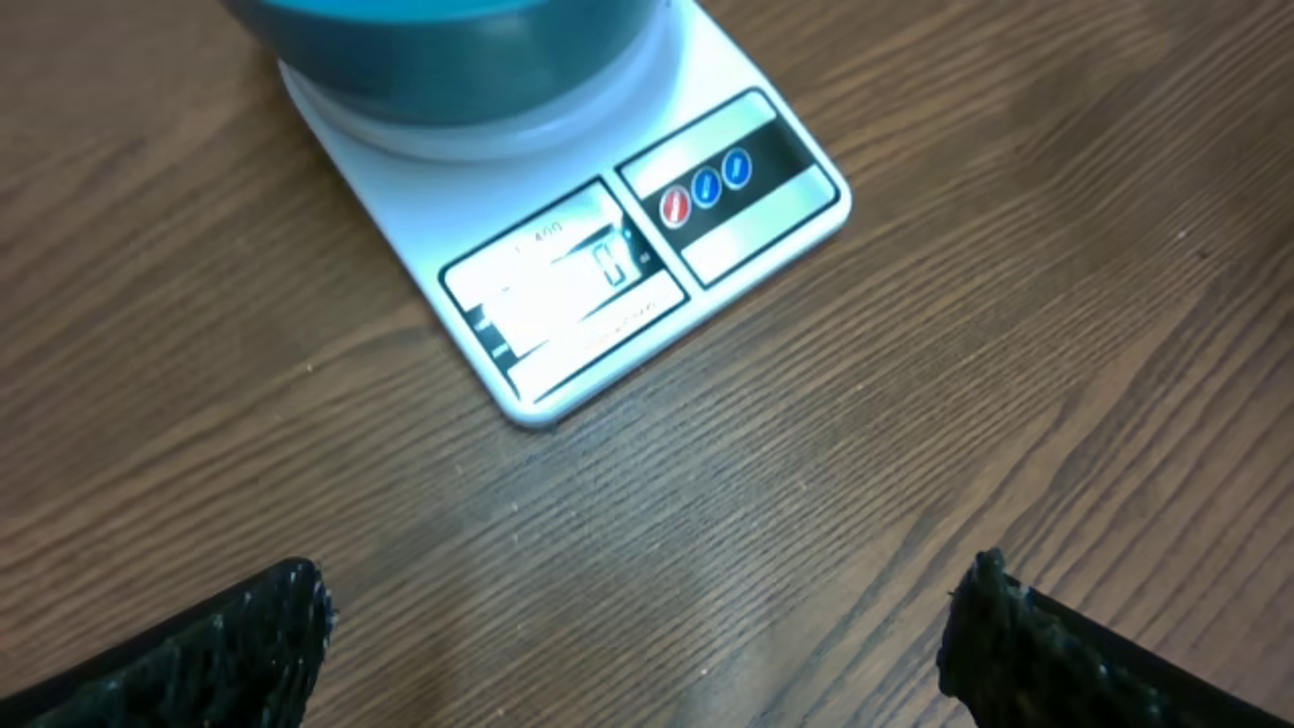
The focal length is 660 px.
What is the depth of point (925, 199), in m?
0.266
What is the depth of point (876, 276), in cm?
25.3
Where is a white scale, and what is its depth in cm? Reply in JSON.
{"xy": [587, 221], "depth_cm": 22.9}
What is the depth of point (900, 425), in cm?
23.5
